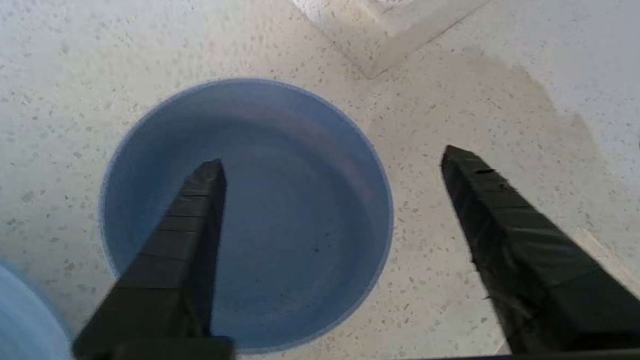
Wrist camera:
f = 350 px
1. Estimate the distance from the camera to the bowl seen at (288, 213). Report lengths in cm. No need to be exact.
~18 centimetres.
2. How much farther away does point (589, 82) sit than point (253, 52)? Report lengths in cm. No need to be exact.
~8 centimetres.
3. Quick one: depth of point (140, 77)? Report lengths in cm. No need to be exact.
~20 centimetres.
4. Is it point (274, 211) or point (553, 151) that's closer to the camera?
Point (274, 211).
